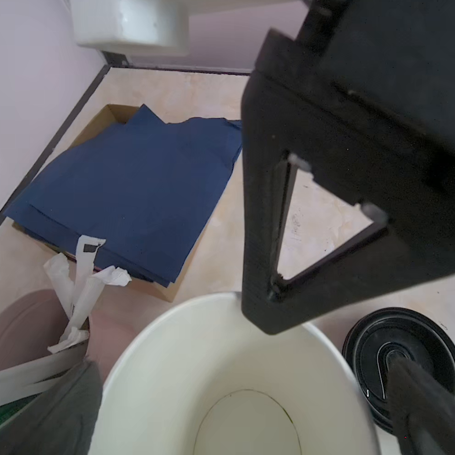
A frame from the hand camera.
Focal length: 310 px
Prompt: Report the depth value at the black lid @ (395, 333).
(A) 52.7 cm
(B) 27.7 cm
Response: B

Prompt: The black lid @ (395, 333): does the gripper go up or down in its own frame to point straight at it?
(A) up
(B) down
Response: B

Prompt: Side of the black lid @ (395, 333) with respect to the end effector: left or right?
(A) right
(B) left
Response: A

